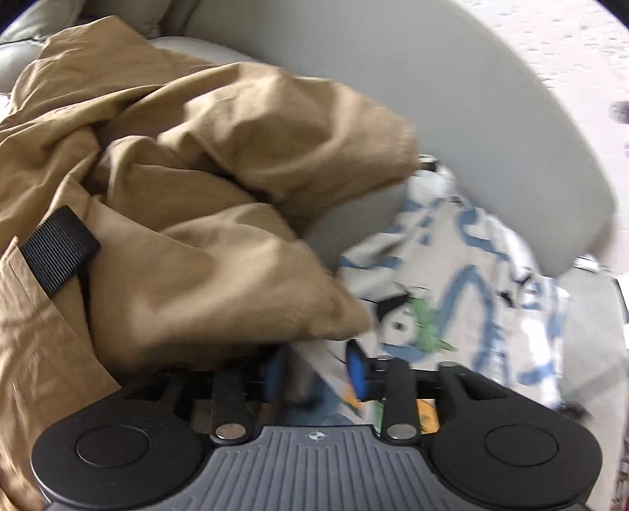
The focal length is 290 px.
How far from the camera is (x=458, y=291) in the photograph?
0.925 ft

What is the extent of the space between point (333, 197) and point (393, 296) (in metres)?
0.107

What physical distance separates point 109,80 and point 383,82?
383mm

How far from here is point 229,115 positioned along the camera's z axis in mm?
127

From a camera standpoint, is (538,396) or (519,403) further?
(538,396)

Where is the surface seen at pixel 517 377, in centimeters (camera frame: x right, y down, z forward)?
(22.6, 11.6, 26.1)

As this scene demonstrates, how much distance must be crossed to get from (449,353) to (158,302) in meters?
0.235

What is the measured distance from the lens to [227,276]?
10.9 centimetres

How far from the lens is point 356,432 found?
6.0 centimetres

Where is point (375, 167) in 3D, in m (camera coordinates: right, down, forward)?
(0.034, -0.065, 0.166)

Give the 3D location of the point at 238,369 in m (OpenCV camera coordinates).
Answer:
(-0.027, 0.031, 0.091)

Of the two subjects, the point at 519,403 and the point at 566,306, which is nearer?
the point at 519,403

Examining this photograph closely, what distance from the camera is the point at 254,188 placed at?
0.147m

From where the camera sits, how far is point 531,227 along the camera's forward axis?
1.372 ft

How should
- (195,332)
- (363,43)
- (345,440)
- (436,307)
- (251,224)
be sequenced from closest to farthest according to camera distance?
(345,440)
(195,332)
(251,224)
(436,307)
(363,43)

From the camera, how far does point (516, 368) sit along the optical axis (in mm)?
268

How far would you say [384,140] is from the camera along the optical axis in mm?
162

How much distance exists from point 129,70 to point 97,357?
8.87 inches

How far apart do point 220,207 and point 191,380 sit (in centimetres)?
8.1

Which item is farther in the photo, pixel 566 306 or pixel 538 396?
pixel 566 306

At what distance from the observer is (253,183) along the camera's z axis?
144 millimetres

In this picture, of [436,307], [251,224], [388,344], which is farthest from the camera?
[436,307]

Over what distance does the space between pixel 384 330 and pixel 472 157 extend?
1.158 ft
